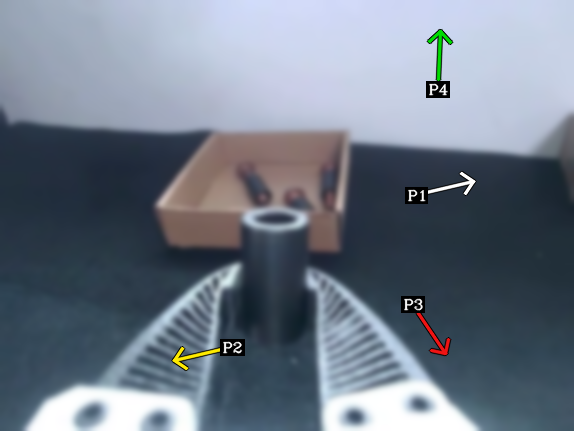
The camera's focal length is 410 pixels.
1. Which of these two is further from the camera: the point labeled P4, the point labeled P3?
point labeled P4
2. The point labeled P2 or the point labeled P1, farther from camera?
point labeled P1
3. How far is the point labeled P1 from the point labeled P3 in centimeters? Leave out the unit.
22.3
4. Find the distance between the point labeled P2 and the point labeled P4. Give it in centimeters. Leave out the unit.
41.9
